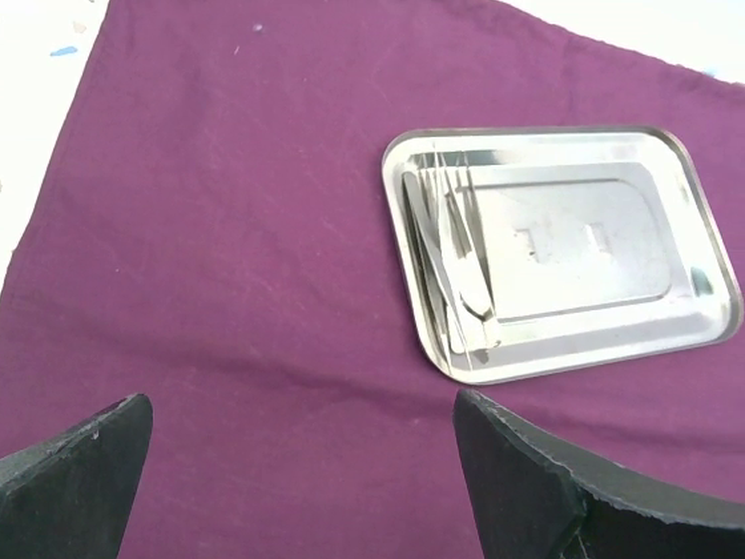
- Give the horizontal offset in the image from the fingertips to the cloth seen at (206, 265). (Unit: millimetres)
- 59mm left
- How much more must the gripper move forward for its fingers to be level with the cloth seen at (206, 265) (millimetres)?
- 128mm
